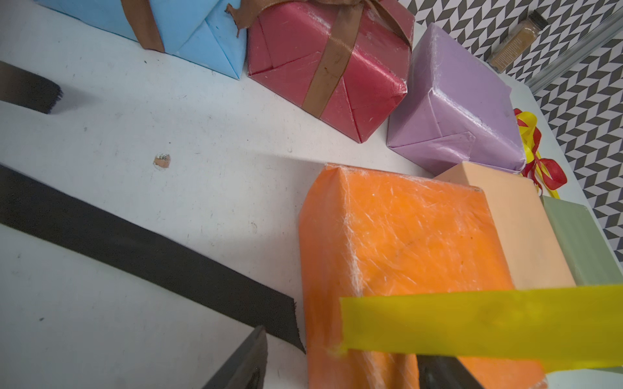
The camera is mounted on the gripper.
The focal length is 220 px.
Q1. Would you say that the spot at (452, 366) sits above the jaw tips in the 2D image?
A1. No.

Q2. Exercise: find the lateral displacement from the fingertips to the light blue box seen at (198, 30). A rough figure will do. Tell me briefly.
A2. About 10 cm to the left, I think.

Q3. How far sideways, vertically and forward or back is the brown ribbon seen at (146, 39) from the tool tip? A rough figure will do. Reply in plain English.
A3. To get to the brown ribbon seen at (146, 39): 14 cm to the left, 12 cm up and 15 cm forward.

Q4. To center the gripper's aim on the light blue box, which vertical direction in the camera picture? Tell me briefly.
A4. Direction: up.

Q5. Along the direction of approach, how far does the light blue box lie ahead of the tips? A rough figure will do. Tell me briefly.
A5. 15 cm more.

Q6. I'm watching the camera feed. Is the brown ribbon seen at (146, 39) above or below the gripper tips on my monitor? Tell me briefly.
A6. In the picture, the brown ribbon seen at (146, 39) is above the gripper tips.

